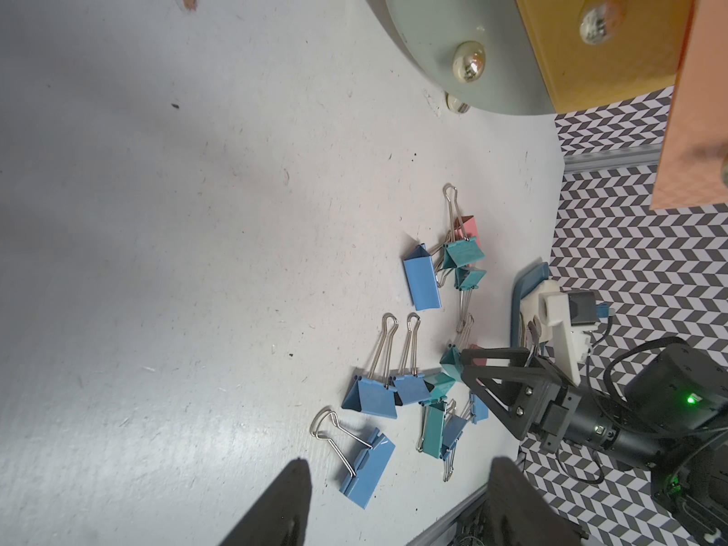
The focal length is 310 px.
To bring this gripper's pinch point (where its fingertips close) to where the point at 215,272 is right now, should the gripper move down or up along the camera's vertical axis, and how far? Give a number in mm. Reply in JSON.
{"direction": "up", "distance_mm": 55}

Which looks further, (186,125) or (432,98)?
(432,98)

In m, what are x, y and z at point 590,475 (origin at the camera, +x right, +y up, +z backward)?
(0.523, -0.437, -0.644)

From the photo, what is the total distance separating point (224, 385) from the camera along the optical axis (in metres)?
0.168

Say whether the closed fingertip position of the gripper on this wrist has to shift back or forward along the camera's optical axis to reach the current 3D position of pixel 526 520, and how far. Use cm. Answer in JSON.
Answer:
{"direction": "back", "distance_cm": 3.4}

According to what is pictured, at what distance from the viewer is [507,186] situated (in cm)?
47.9

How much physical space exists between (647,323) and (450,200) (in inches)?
25.78

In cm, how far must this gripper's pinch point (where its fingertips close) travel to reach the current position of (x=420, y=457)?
28.6

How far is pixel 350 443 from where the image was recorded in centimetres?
24.5

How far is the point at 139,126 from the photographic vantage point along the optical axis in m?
0.137

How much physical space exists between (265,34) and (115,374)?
173mm

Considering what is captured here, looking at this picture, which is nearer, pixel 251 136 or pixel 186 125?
pixel 186 125

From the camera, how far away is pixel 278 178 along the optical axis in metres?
0.185

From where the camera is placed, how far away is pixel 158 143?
142mm

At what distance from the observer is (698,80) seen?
0.094m

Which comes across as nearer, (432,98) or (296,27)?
(296,27)

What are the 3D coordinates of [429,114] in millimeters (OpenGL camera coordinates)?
(65, 141, -299)

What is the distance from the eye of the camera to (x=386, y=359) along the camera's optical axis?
0.893 feet

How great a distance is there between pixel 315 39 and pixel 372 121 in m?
0.062

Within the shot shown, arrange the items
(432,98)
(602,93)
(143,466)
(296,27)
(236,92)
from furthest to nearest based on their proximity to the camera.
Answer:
(432,98) > (602,93) > (296,27) > (236,92) > (143,466)

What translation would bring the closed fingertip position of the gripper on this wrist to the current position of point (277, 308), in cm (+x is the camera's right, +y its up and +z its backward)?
(-5.8, 3.5, -9.7)

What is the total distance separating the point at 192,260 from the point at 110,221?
1.29 inches

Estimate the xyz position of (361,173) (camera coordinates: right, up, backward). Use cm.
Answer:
(0.0, 7.0, -23.5)

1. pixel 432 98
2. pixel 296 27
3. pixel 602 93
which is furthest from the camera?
pixel 432 98

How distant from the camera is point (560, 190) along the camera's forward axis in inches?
31.51

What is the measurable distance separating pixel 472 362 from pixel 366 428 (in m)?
0.158

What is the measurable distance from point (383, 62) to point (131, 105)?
0.590ft
